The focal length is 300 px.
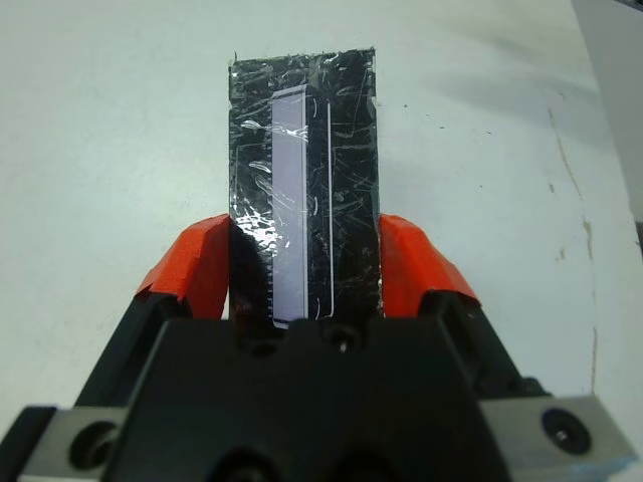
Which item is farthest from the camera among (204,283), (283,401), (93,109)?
(93,109)

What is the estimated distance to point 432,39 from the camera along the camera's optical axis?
0.841 ft

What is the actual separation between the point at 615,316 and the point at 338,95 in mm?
215

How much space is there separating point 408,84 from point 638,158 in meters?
0.195

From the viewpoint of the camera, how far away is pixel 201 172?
193 mm

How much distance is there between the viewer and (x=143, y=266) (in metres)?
0.169

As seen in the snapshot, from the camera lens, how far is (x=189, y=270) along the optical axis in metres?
0.085

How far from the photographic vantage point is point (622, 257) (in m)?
0.196

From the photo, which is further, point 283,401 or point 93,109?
point 93,109

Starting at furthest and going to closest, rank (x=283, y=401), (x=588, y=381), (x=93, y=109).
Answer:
1. (x=93, y=109)
2. (x=588, y=381)
3. (x=283, y=401)

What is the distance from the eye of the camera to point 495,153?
0.219 metres

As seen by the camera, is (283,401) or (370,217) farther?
(370,217)

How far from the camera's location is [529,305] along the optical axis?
180 millimetres

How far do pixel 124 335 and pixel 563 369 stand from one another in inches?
8.58

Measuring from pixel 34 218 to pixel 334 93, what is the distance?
17.9 cm

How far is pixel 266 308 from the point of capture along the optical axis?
0.114 m

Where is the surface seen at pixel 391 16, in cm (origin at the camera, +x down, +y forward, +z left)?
(-20.6, 26.2, -7.8)

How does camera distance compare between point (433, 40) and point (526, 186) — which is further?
point (433, 40)

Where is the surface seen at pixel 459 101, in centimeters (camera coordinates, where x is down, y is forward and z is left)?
(-11.7, 23.4, -12.2)

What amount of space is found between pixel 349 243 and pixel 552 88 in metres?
0.268

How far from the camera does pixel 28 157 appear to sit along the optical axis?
18.4 centimetres

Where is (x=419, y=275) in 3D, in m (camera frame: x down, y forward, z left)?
(0.007, 0.085, -0.033)

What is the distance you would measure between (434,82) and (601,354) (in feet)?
0.713
